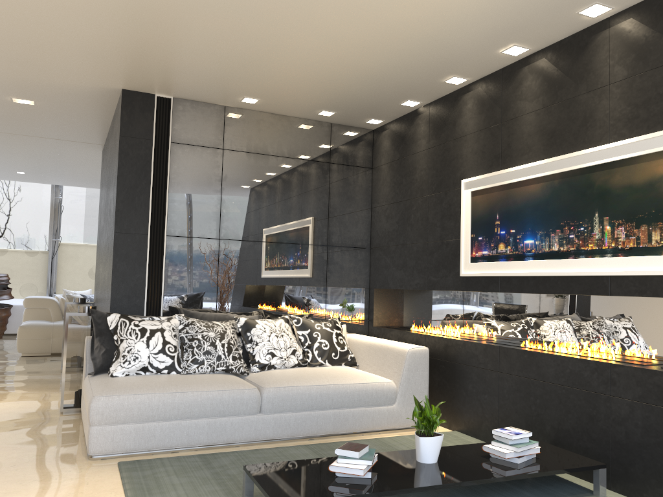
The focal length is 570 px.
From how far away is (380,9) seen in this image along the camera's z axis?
3.58 meters

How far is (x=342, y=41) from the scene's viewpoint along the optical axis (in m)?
4.07

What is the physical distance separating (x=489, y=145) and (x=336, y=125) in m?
2.03

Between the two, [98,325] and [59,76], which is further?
[59,76]

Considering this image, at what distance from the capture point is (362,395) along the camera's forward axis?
178 inches

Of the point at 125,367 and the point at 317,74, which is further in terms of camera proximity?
the point at 317,74

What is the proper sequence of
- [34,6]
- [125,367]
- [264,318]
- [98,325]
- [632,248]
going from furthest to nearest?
[264,318] > [98,325] > [125,367] > [34,6] > [632,248]

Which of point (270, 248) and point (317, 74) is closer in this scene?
point (317, 74)

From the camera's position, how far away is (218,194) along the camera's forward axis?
5534 millimetres

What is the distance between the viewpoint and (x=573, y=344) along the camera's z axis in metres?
3.92

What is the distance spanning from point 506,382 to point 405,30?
103 inches

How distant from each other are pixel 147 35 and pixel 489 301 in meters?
3.45

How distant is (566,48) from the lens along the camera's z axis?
3880 mm

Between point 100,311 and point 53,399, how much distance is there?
149 cm

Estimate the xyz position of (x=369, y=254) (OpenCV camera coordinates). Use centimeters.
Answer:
(41, 7, 621)

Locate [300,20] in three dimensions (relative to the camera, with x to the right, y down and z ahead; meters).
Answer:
(-0.20, -1.49, 3.76)

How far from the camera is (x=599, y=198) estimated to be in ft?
11.7

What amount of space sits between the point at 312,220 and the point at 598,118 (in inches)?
119

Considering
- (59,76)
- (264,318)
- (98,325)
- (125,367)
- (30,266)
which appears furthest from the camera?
(30,266)

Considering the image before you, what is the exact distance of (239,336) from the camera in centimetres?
492

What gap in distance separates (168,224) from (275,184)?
1140 millimetres

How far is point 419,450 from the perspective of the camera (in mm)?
3222

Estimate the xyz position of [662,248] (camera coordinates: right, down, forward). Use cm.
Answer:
(183, 0, 317)
